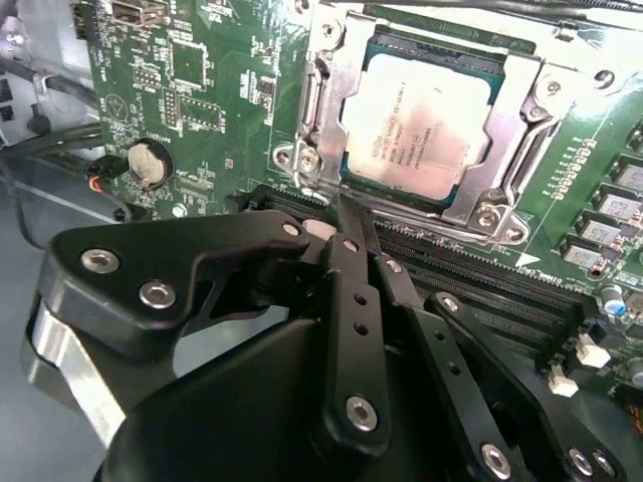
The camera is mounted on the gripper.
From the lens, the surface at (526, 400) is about 0.093 meters away.
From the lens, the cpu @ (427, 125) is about 0.131 meters away.
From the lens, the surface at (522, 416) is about 0.093 meters away.
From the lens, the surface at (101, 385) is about 0.065 meters away.
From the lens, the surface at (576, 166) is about 0.129 meters away.
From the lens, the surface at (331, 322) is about 0.084 meters away.
